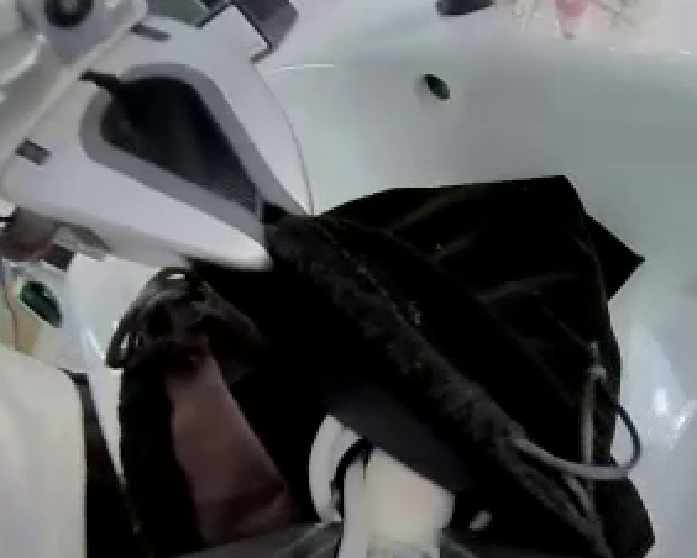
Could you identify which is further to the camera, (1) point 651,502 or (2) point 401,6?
(2) point 401,6

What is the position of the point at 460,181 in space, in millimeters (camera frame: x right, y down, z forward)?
(76, -69, 250)

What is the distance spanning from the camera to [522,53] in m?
0.16

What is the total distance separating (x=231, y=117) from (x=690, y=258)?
0.22m

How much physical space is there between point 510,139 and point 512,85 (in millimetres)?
33

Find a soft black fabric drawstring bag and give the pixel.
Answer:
(468, 309)

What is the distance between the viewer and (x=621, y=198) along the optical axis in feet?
0.54

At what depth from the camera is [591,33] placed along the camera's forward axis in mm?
129

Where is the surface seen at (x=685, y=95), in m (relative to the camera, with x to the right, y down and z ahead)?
(0.130, -0.081, 0.110)

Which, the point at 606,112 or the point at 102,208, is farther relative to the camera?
the point at 606,112

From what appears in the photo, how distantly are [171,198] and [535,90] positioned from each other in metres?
0.17

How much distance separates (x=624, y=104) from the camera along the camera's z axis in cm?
13.4

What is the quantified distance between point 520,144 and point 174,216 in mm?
180

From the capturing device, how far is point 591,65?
0.443ft

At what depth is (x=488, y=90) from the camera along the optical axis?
19.0 centimetres

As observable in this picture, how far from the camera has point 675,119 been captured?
0.388 feet

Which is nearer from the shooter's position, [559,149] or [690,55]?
[690,55]

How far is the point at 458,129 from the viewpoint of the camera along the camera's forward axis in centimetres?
22.7
